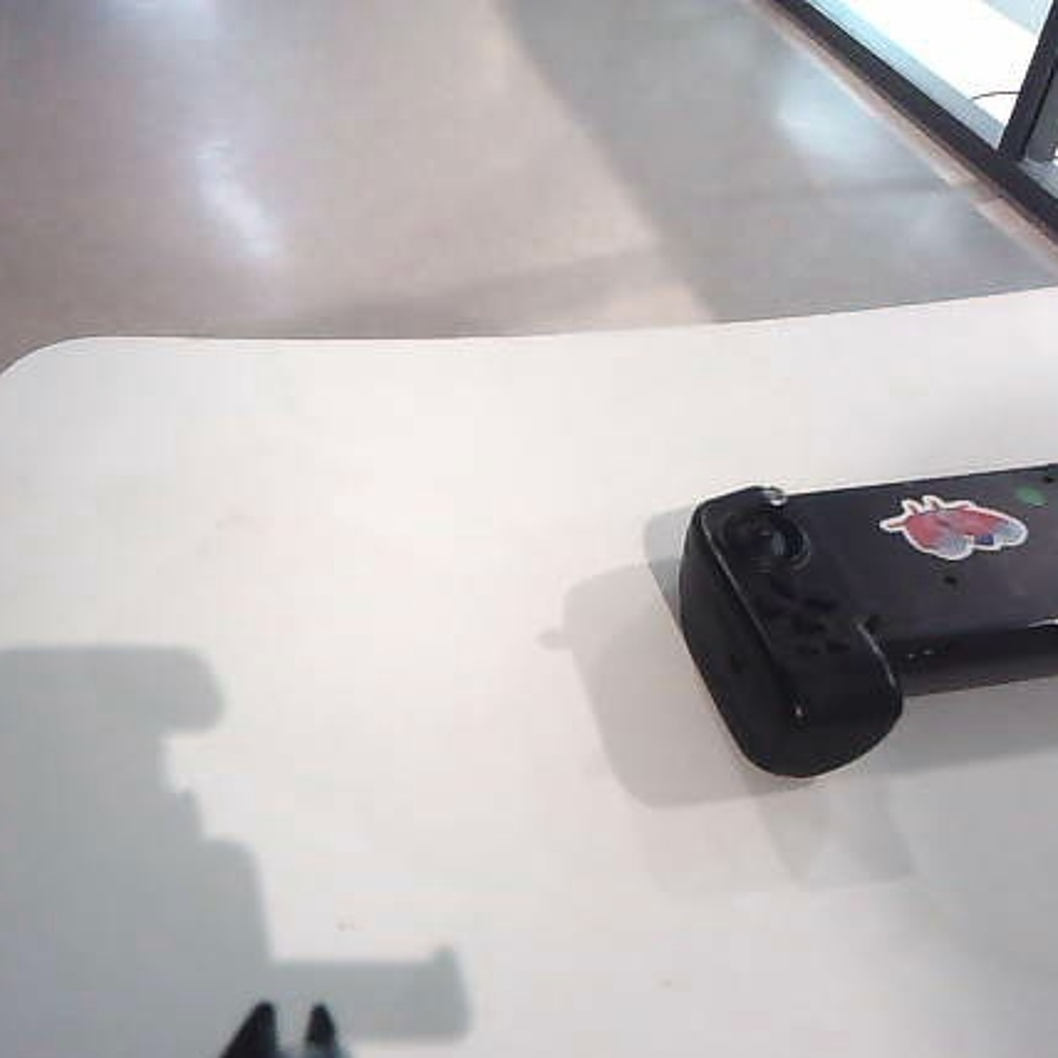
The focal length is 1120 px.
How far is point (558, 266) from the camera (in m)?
2.04
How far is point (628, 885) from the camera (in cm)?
33.8
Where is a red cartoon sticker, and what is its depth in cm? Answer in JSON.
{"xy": [937, 526], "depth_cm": 41.0}
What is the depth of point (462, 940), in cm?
32.5
